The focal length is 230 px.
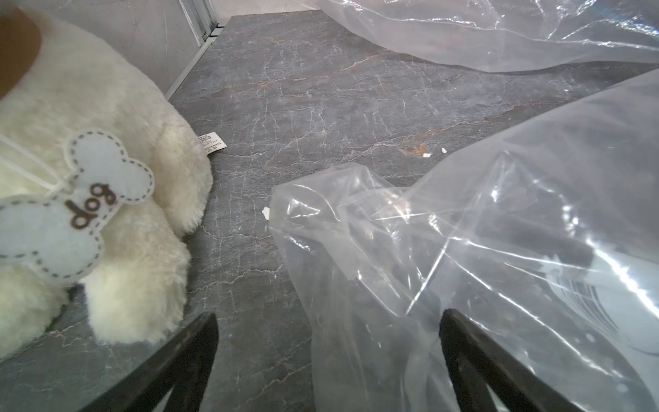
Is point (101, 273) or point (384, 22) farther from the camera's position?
point (384, 22)

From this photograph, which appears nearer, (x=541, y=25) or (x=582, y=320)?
(x=582, y=320)

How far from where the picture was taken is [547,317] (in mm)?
118

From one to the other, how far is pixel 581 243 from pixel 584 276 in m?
0.019

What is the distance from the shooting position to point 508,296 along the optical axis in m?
0.125

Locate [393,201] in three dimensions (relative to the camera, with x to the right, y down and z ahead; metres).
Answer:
(0.046, 0.002, 0.162)

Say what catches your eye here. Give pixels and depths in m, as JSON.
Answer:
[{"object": "loose bag", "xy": [499, 232], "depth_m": 0.144}]

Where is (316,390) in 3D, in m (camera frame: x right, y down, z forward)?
(-0.006, 0.088, 0.112)

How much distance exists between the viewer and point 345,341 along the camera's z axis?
12.1 centimetres

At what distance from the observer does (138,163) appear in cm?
11.5

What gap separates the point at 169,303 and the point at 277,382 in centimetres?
7.3

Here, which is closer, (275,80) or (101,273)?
(101,273)

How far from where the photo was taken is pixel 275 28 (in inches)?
12.96

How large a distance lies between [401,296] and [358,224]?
0.160 ft

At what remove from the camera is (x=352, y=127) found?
20.6cm

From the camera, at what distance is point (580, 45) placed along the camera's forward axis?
18.1 cm

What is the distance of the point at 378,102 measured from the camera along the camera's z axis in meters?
0.220

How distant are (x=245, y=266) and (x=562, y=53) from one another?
0.292 meters
